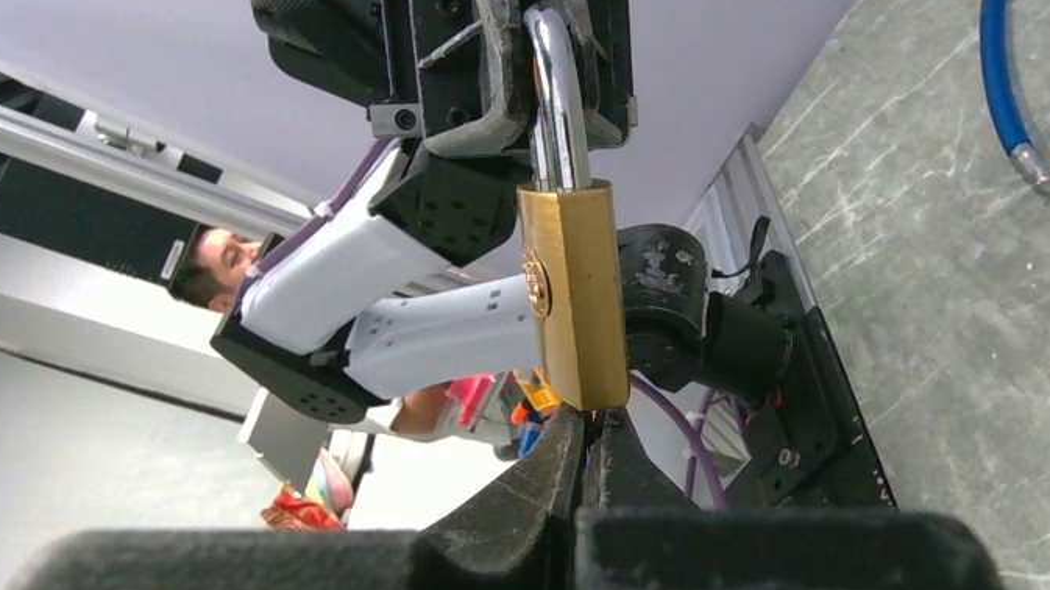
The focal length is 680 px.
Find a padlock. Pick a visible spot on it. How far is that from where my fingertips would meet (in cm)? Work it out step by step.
Where the fingertips would meet: pixel (599, 416), depth: about 14.9 cm
Padlock: pixel (570, 228), depth: about 11.4 cm
Ahead = object depth - fingertip depth = 11.4 - 14.9 = -3.5 cm
Right of the fingertips: about -0.3 cm
Down from the fingertips: about -3.6 cm
Total distance = sqrt(ahead^2 + right^2 + down^2) = sqrt((-3.5)^2 + (-0.3)^2 + (-3.6)^2) = 5.0 cm
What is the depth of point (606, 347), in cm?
12.0
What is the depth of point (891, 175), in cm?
43.6
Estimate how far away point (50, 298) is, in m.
2.88
